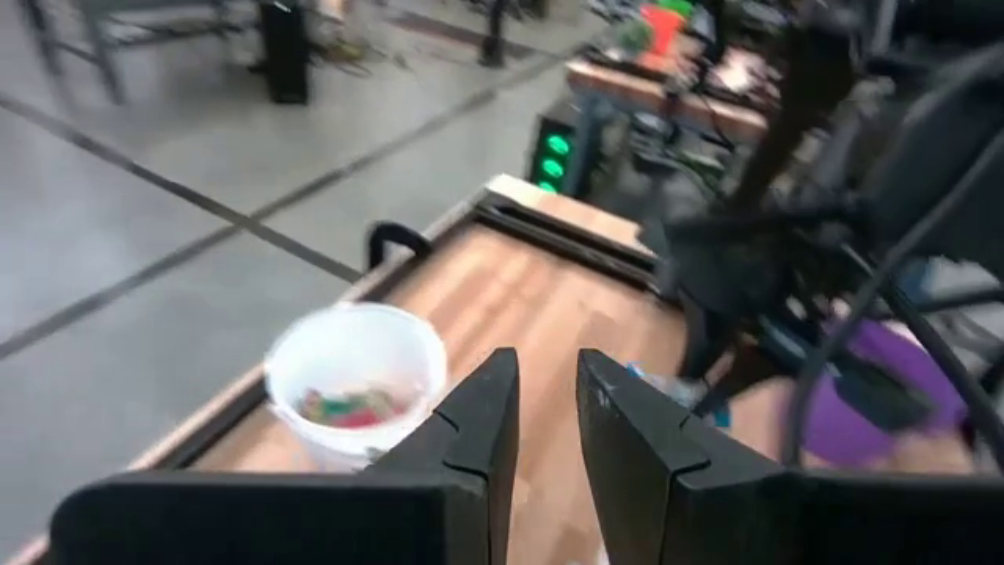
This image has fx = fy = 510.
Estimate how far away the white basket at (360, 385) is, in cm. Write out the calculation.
Physical size ≈ 15.0 cm
Edges: (297, 433), (414, 315)
Size in the image = √((414 − 297)² + (433 − 315)²) = 166 px
Distance from the camera = focal length × physical size / size in the image = 510 × 15.0 / 166 = 46.1 cm
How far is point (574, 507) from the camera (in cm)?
48.8
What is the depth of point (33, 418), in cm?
138.7
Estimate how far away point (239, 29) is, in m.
3.44
